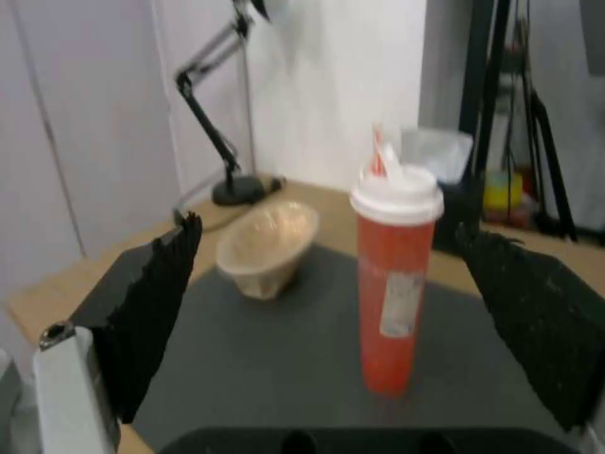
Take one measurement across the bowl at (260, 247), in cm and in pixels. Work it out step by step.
True span ≈ 18.2 cm
Endpoints: (238, 287), (288, 201)
Span in pixels = √((288 − 238)² + (287 − 201)²) = 99 px
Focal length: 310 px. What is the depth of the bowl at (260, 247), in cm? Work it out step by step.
Depth = focal length × true span / span in pixels = 310 × 18.2 / 99 = 57.0 cm
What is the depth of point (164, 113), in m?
1.144
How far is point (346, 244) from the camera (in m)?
0.622
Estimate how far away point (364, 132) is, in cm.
79.4
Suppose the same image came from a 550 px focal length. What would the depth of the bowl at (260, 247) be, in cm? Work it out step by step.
Depth = focal length × true span / span in pixels = 550 × 18.2 / 99 = 101.1 cm
